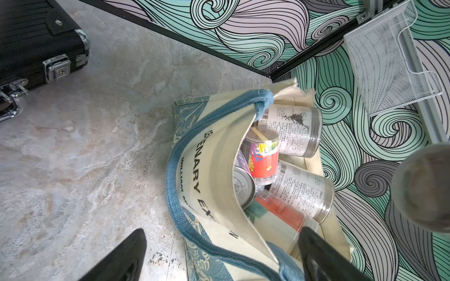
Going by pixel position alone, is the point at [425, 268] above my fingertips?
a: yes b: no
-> b
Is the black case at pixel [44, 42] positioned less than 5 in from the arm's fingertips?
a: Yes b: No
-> b
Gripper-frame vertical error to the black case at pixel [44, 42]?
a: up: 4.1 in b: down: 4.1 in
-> a
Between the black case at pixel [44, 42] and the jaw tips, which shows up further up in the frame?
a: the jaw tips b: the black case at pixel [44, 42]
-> b
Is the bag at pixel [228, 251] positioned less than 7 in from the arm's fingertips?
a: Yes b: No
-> a
